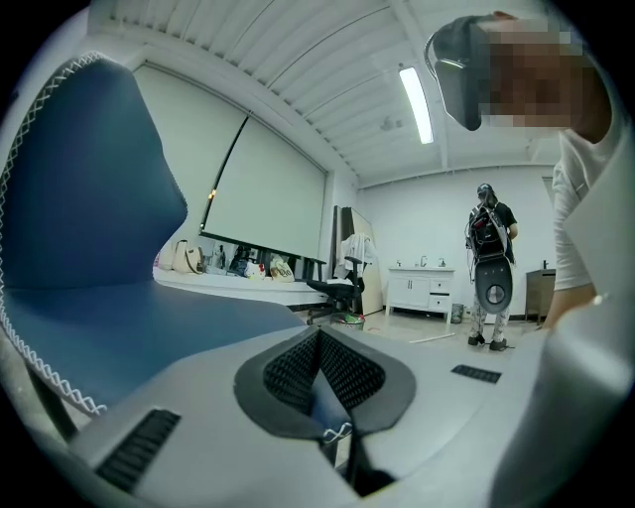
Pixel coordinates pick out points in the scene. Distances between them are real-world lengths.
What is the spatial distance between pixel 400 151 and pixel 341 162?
1.189 m

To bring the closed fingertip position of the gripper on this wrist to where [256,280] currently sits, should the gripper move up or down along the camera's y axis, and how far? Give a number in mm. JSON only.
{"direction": "down", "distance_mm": 244}

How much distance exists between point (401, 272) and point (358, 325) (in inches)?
70.23

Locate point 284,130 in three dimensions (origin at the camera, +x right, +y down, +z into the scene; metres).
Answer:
(-0.537, -1.942, 1.923)

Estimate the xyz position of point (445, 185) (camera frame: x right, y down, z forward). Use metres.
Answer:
(2.564, -1.396, 2.319)

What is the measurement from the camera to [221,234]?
1.441 metres

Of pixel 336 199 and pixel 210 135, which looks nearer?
pixel 210 135

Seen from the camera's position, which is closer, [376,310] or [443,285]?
[443,285]

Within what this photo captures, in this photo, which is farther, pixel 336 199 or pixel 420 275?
pixel 336 199

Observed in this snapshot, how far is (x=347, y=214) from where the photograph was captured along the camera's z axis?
8.495 feet

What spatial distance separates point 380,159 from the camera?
2.635 meters

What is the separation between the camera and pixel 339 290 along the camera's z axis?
4.873 feet

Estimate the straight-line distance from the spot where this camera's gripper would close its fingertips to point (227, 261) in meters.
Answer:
1.808

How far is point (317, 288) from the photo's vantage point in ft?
5.274

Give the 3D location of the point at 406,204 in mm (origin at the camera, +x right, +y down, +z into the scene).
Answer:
(1847, -1041, 2811)

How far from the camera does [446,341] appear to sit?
3.344ft

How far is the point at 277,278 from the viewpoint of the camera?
1873 mm

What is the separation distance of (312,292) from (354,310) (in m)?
0.720

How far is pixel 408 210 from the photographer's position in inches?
109.19

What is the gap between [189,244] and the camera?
1186 millimetres

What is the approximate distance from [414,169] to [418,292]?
248.8 cm

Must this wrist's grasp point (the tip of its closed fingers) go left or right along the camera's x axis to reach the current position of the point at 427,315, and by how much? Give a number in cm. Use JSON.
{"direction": "right", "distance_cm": 181.3}

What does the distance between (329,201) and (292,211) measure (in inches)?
33.44

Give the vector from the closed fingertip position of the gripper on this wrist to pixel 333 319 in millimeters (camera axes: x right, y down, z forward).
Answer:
(93, 382, 828)

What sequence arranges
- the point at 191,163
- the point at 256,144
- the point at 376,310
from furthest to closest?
the point at 376,310 > the point at 256,144 > the point at 191,163

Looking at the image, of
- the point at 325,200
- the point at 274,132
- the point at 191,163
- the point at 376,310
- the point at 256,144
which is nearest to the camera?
the point at 191,163

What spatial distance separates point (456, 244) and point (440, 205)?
0.821 m
